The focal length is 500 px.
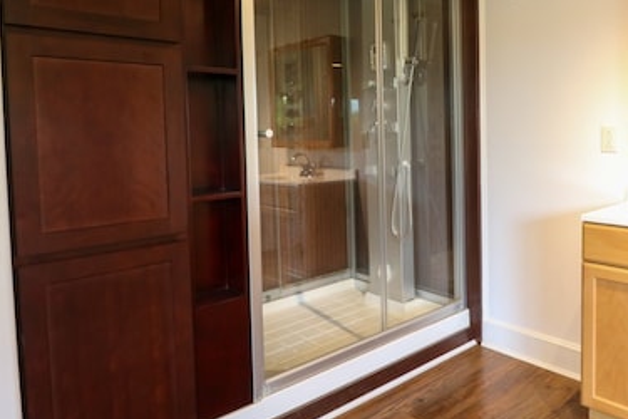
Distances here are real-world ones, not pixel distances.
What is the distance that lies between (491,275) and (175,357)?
178 centimetres

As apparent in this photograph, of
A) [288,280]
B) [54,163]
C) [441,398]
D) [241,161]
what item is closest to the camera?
[54,163]

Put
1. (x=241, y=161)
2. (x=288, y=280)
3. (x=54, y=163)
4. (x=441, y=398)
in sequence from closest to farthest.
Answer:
(x=54, y=163) → (x=241, y=161) → (x=441, y=398) → (x=288, y=280)

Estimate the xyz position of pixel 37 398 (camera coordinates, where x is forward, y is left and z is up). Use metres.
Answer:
(1.61, 0.77, -0.53)

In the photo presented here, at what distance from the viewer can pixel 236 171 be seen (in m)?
1.94

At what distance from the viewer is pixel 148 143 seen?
5.53 ft

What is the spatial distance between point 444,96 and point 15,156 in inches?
82.0

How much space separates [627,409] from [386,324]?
123cm

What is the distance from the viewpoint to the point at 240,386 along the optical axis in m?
2.01

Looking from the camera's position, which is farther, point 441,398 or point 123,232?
point 441,398

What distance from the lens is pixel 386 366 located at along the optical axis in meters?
2.46

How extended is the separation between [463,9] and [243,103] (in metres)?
1.48

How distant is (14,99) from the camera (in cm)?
149

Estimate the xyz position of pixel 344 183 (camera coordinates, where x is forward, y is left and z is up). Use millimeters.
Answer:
(3170, -203, 170)

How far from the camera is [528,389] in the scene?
2320 mm

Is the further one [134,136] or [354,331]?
[354,331]

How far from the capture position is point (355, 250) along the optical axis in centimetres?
327

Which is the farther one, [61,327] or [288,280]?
[288,280]

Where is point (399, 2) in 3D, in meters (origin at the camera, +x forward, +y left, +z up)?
(2.77, -0.50, 1.20)

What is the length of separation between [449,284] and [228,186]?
155 centimetres

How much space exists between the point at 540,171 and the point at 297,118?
1371 millimetres

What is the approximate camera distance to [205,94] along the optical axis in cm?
198

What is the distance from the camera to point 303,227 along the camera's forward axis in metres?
3.12
